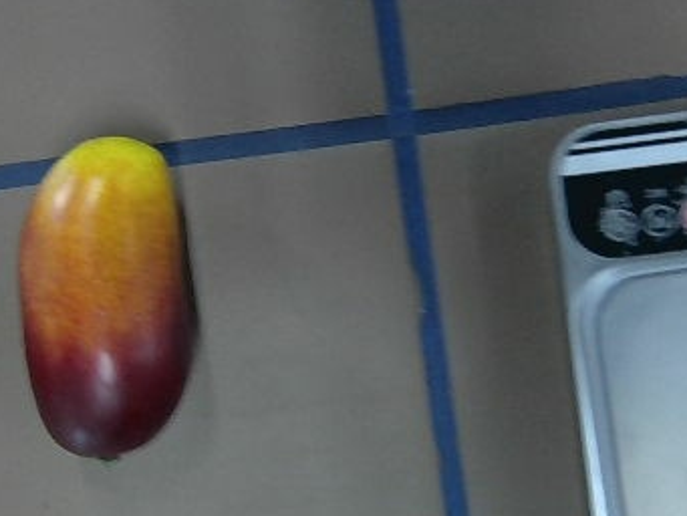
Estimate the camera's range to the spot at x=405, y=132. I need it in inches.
The camera is 14.8 inches from the spot at x=405, y=132.
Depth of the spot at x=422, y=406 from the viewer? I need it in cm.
About 37.9 centimetres from the camera.
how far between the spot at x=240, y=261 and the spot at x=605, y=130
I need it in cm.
Just about 15.0 centimetres.
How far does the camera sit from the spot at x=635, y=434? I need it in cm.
34.3 centimetres, roughly.
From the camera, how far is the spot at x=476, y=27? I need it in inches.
14.8 inches.
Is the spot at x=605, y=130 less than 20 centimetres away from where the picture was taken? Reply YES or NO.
NO
